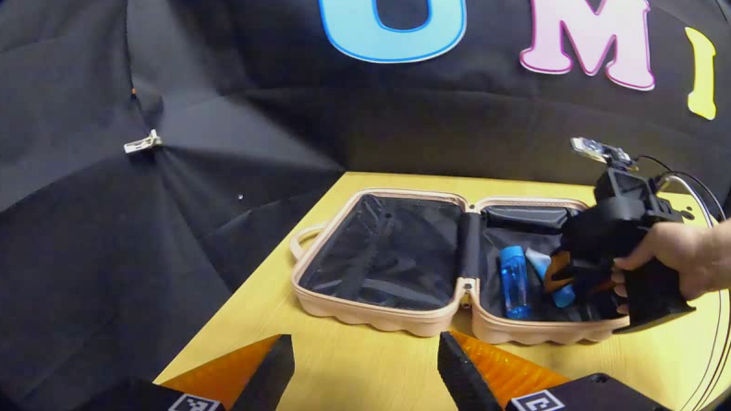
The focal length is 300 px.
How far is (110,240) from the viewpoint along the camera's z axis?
483 mm

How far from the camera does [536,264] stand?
0.409m

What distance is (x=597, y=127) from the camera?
511 millimetres

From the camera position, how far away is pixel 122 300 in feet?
1.645

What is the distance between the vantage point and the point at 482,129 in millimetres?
617

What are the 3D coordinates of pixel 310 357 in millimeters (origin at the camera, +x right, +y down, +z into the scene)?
(-70, 222, 329)

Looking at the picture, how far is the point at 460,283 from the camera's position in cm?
34.4

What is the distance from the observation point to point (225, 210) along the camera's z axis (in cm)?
73.4

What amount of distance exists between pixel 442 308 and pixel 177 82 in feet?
2.511

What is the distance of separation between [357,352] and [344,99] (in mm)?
578

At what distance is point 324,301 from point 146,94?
0.663 meters

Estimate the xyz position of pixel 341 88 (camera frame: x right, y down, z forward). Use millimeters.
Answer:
(-54, -300, 616)

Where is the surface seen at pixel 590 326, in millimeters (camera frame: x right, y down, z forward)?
(273, 166, 251)

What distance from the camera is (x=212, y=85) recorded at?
610mm

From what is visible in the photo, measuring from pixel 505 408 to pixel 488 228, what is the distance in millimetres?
512

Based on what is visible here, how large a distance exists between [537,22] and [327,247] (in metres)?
0.630

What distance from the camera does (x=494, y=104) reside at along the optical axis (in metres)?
0.561

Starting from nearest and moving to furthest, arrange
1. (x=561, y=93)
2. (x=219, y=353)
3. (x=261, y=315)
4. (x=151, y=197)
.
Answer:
(x=219, y=353), (x=261, y=315), (x=561, y=93), (x=151, y=197)

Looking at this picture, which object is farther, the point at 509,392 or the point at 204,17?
the point at 204,17

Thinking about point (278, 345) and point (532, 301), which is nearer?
point (278, 345)

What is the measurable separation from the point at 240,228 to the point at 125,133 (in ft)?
1.415

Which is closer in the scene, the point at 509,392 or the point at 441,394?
the point at 509,392

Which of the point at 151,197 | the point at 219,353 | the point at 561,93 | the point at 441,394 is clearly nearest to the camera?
the point at 441,394
